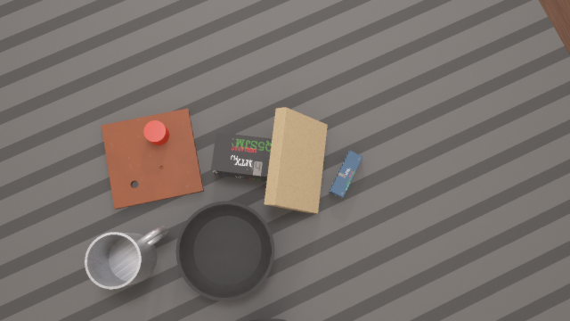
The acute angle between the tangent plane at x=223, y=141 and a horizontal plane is 0 degrees.
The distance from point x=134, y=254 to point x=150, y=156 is 14.6 centimeters.
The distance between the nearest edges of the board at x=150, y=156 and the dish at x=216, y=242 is 3.0 centimeters.
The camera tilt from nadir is 9 degrees.
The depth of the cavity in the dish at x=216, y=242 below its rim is 3.4 centimeters.
